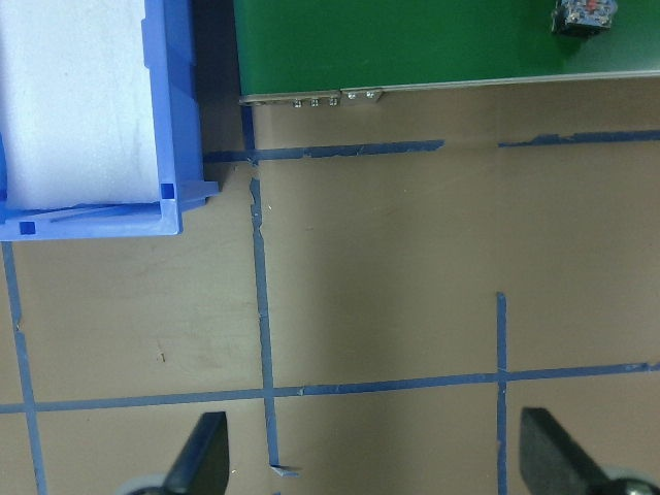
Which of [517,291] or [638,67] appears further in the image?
[517,291]

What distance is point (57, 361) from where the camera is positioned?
478 millimetres

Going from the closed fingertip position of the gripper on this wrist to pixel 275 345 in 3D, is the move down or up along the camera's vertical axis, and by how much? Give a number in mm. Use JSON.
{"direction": "down", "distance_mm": 40}

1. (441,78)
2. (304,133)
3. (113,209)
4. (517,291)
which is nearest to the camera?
(441,78)

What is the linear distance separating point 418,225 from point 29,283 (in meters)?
0.384

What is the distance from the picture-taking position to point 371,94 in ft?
1.265

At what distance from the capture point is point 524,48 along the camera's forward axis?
0.382m

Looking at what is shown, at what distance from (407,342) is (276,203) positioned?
19.3 cm

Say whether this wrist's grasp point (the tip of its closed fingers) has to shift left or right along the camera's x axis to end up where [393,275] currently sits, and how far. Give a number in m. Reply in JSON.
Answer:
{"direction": "right", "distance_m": 0.048}

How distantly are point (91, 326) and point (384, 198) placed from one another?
316 mm

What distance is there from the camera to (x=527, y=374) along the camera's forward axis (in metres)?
0.497

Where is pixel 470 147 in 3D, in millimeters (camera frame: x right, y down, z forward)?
(133, -98, 463)

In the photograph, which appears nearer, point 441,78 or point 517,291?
point 441,78

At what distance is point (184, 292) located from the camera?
0.472 m

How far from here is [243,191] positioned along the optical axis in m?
0.461

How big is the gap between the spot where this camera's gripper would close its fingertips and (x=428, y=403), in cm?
36.3

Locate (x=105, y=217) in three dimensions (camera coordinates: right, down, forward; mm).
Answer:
(-171, -24, 360)

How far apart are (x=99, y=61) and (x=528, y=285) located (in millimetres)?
454

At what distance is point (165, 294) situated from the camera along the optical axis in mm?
472

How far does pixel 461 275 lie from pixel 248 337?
22.3cm

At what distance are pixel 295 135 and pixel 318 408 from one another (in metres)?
0.277

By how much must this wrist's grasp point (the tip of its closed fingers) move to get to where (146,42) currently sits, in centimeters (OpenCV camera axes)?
(-13.3, -19.2, 15.0)

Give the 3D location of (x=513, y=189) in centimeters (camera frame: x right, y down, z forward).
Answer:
(17.7, -5.9, 47.0)

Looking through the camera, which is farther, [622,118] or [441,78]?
[622,118]

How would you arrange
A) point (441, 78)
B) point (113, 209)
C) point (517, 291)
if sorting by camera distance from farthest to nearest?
point (517, 291) → point (113, 209) → point (441, 78)

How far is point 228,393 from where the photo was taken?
1.604 feet

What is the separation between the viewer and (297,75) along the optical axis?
0.376m
